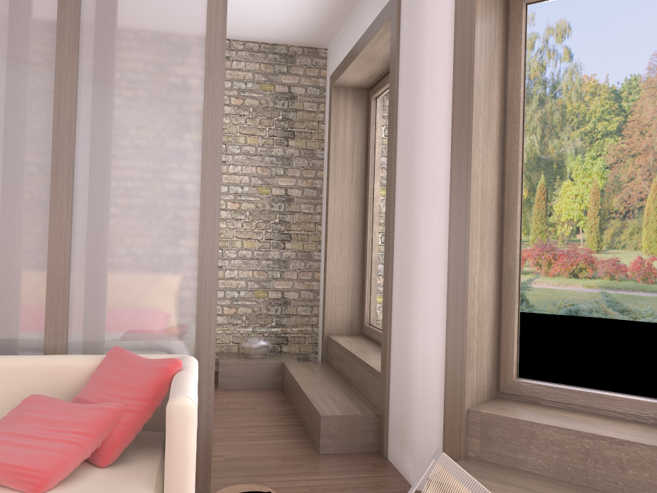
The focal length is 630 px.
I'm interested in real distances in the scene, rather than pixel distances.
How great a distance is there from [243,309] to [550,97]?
3.64m

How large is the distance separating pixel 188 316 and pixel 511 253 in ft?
5.73

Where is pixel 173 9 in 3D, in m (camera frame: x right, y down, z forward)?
(-0.78, -1.18, 3.12)

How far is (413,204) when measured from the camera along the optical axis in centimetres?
350

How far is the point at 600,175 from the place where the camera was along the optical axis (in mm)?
3141

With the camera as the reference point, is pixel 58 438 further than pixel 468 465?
No

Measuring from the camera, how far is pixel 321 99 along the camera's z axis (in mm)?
6147

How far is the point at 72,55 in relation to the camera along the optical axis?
9.88 ft

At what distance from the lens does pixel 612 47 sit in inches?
123

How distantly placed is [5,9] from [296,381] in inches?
123

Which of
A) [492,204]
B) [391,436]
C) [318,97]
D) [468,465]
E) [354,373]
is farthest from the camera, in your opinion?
[318,97]

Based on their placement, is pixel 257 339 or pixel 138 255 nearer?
pixel 138 255

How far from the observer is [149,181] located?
10.2ft

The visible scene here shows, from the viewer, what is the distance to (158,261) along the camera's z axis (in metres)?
3.11

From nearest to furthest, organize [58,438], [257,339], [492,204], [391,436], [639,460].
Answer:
1. [58,438]
2. [639,460]
3. [492,204]
4. [391,436]
5. [257,339]

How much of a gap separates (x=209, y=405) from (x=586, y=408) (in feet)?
6.25

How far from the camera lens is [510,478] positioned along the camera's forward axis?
2.88 m

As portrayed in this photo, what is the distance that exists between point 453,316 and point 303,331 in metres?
3.09

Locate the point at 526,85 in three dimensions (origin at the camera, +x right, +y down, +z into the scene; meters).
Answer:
(1.08, -0.88, 3.39)

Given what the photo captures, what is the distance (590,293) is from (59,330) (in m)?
2.62

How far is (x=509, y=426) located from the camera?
304cm

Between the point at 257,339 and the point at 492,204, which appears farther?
the point at 257,339

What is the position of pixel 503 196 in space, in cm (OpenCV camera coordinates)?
(97, -28, 346)
